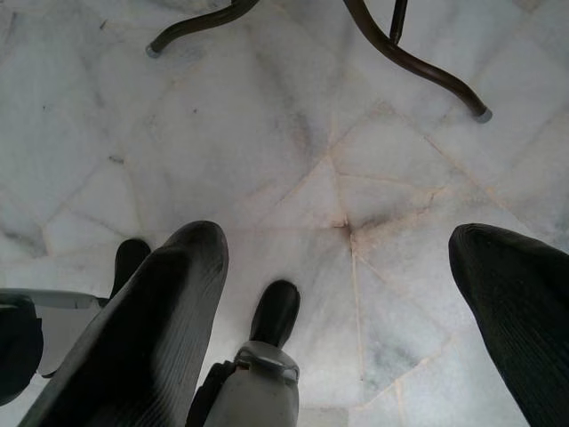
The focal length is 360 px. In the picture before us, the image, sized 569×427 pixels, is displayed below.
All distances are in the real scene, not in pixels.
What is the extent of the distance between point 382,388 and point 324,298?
183mm

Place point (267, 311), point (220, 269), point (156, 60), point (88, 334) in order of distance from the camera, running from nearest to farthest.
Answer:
point (88, 334)
point (220, 269)
point (267, 311)
point (156, 60)

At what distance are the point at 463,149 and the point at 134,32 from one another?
2.224 feet

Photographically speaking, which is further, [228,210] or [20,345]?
[228,210]

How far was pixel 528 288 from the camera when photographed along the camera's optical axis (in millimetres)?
67

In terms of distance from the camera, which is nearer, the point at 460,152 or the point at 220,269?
the point at 220,269

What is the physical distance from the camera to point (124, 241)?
2.228 ft

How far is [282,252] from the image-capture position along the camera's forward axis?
656 millimetres

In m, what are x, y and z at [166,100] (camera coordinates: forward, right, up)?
(0.697, -0.231, 0.213)

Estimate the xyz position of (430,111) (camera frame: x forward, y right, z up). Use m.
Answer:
(0.658, 0.269, 0.181)

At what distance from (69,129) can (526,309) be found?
816 mm

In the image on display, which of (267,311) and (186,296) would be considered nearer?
(186,296)

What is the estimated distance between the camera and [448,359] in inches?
24.25

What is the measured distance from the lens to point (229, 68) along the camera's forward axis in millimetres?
694

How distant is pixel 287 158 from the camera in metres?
0.671

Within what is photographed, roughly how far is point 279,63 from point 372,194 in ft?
1.004

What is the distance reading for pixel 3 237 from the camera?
2.297 feet

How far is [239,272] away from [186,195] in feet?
0.583

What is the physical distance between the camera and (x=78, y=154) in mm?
701

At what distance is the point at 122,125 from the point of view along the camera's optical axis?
0.699 metres

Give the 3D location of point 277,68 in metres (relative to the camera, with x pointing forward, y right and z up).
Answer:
(0.687, -0.014, 0.273)

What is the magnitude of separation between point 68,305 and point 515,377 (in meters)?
0.448

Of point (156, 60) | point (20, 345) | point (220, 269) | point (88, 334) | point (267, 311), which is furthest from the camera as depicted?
point (156, 60)
